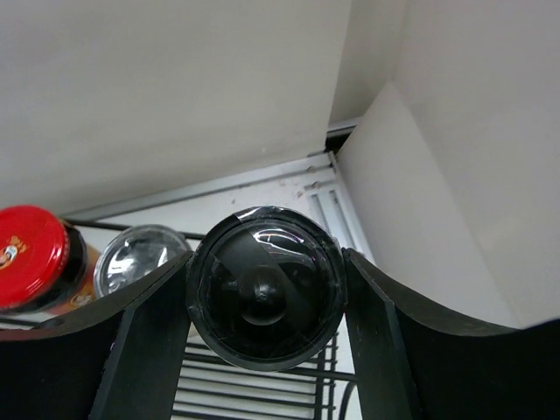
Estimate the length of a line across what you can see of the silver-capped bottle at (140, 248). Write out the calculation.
True span ≈ 5.4 cm
Opposite edges: (93, 276), (174, 230)
Span in the image = √((174 - 93)² + (276 - 230)²) = 93 px
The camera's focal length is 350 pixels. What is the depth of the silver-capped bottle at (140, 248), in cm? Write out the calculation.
Distance = focal length · true span / span in the image = 350 · 5.4 / 93 = 20.3 cm
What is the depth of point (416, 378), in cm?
6.6
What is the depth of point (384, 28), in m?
0.376
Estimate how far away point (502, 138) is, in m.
0.286
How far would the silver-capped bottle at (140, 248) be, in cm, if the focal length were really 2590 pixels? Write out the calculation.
Distance = focal length · true span / span in the image = 2590 · 5.4 / 93 = 150.4 cm
